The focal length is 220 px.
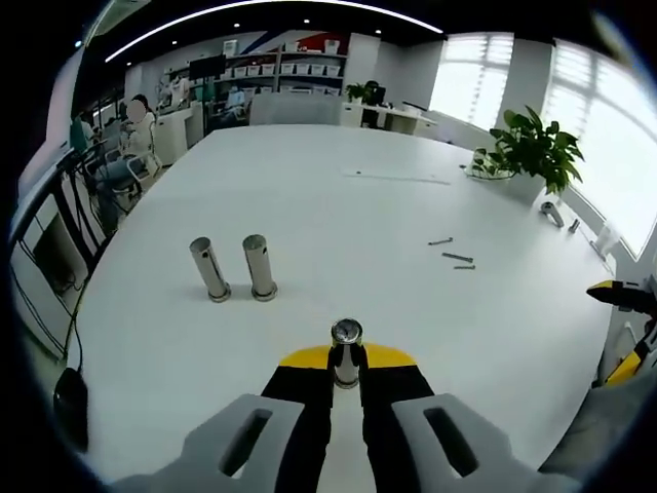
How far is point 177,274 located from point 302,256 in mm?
154

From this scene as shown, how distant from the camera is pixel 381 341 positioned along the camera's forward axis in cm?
18.0

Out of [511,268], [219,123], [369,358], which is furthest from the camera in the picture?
[219,123]

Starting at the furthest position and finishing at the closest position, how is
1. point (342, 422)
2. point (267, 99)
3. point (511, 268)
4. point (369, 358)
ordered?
point (267, 99) > point (511, 268) > point (342, 422) > point (369, 358)

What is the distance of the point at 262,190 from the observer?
348mm

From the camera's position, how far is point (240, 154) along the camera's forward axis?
1.586ft

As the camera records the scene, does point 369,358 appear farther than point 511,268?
No

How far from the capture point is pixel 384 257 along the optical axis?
0.263m

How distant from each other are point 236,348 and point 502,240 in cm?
45.4

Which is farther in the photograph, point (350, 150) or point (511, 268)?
point (350, 150)

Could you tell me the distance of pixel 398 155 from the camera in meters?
0.620

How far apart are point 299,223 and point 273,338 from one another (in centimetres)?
16.6

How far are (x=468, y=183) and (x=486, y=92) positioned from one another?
2991 mm

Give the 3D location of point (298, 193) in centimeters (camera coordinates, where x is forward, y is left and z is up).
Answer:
(35.2, 7.5, 9.7)

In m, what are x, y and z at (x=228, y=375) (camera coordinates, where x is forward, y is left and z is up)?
(0.135, 0.092, -0.099)

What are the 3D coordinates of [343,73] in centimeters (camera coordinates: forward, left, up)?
(358.9, -0.6, 388.2)

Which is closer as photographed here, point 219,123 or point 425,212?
point 425,212

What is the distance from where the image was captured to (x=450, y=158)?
0.755 metres

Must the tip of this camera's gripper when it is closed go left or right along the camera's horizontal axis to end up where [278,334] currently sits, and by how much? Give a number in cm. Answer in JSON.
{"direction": "left", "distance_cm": 5.9}

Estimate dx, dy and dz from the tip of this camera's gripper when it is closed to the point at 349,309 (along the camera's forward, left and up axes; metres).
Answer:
(0.086, -0.003, 0.003)

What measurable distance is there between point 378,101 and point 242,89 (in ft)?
9.770

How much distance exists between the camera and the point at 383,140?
76.2 cm

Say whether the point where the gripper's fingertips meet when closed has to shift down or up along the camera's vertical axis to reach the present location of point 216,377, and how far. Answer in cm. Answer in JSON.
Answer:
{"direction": "down", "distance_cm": 4.3}

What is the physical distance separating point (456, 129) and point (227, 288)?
3.682 metres

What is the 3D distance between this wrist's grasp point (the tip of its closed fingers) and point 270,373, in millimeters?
77

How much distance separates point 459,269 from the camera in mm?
264

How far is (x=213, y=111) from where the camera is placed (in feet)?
9.979
